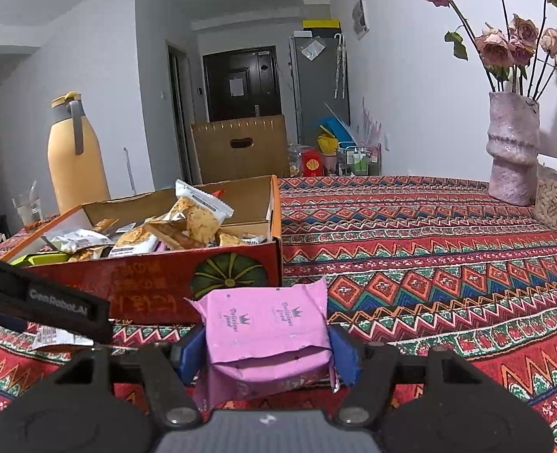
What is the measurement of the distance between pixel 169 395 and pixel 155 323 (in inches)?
7.41

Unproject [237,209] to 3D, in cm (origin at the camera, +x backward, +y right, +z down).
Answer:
(-42.2, -5.9, -2.5)

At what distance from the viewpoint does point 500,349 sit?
160 millimetres

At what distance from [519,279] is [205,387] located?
32.5cm

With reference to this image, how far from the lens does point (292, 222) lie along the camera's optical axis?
430mm

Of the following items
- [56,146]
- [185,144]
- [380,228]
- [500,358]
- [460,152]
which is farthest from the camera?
[185,144]

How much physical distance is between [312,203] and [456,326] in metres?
0.35

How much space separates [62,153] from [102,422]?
679mm

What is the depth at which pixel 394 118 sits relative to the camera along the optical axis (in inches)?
62.85

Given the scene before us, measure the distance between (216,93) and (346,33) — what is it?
8.748 ft

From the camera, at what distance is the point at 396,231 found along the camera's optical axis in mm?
375

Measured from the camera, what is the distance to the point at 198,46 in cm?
407.5

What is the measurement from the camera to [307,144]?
9.795 ft

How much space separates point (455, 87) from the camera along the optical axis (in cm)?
86.4

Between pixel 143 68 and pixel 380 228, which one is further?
pixel 143 68

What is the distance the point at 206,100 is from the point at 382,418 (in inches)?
199.81

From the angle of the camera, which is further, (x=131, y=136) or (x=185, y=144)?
(x=185, y=144)

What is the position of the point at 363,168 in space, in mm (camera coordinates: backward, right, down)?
(-1898, 568, -396)

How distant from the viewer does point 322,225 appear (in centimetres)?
41.1

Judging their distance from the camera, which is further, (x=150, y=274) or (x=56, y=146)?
(x=56, y=146)

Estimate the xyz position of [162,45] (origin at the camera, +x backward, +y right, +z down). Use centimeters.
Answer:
(-278.4, -131.8, -218.1)

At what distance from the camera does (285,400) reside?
0.15m

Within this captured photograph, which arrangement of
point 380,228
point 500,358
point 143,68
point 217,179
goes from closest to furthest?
point 500,358 → point 380,228 → point 217,179 → point 143,68
